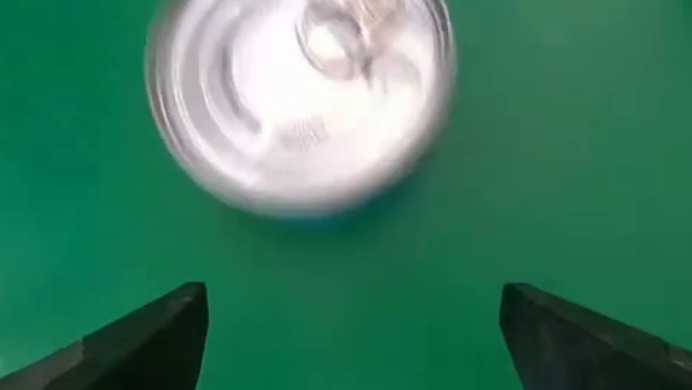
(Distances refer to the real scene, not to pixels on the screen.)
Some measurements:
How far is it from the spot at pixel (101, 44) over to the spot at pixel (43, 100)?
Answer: 3.0 centimetres.
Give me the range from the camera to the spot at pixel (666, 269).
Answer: 14.9 centimetres.
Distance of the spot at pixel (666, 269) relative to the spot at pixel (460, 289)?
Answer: 6.2 centimetres.
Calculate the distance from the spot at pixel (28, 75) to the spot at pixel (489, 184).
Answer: 17.0 centimetres.
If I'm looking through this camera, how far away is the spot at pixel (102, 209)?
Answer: 15.9 centimetres.
